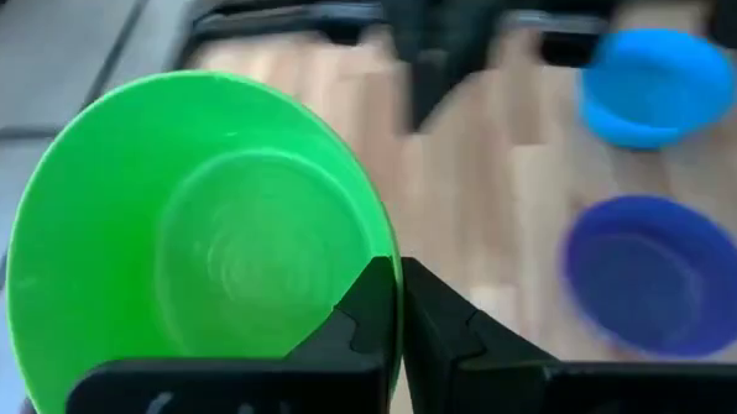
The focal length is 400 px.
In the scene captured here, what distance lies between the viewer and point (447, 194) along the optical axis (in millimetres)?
386

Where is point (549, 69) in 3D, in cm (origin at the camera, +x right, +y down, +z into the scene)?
(19.5, -14.8, 43.3)

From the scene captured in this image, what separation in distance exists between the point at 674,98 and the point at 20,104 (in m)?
2.83

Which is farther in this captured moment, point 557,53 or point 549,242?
point 549,242

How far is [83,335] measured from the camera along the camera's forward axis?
13.1cm

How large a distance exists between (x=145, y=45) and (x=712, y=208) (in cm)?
255.8

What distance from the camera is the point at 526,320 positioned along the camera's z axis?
1.049 ft

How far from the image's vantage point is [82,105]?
6.642ft

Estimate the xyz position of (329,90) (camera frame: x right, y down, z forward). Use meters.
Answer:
(-0.047, -0.139, 0.480)

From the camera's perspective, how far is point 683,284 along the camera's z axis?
0.31 metres

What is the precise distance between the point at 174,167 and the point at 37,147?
2.39 meters

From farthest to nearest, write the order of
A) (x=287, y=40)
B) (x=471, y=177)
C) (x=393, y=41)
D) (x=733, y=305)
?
1. (x=287, y=40)
2. (x=471, y=177)
3. (x=733, y=305)
4. (x=393, y=41)

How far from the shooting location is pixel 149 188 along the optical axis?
0.466 ft

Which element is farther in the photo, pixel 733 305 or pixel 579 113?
pixel 579 113

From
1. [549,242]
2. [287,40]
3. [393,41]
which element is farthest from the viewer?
[287,40]

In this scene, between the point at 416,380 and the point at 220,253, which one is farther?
the point at 220,253

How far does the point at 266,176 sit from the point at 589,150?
34.4cm

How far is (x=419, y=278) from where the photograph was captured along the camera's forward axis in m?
0.09

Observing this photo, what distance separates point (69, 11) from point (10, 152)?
1.12 metres

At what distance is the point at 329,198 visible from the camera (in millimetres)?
137

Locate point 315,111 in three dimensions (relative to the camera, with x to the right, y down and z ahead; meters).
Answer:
(-0.062, -0.111, 0.468)

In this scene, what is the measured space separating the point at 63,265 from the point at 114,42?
8.810 feet

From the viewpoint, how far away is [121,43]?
223.5 cm
